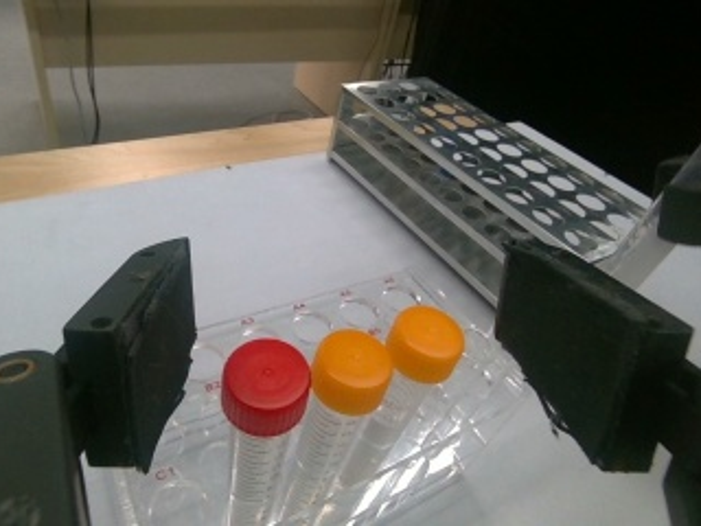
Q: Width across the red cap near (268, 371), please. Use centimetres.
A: 1.9 cm
